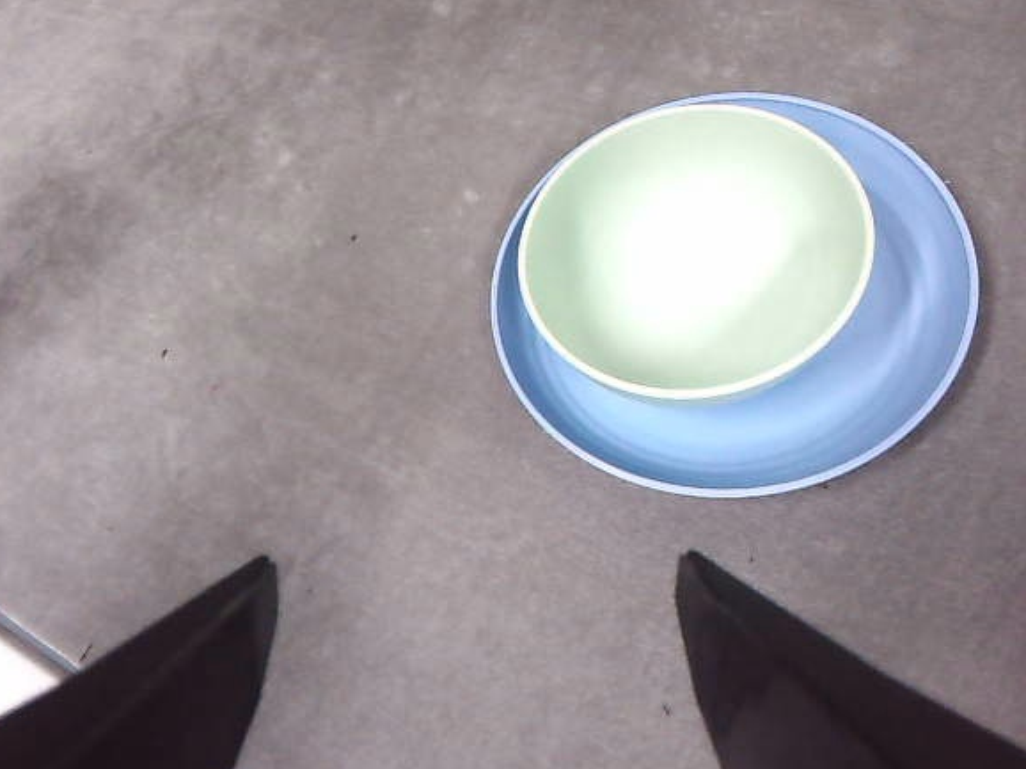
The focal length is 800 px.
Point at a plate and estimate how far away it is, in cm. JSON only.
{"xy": [915, 364], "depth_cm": 32.8}
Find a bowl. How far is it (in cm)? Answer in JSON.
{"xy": [693, 251], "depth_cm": 38.6}
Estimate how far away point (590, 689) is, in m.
0.32
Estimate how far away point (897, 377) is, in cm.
33.0
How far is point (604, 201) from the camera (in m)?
0.37
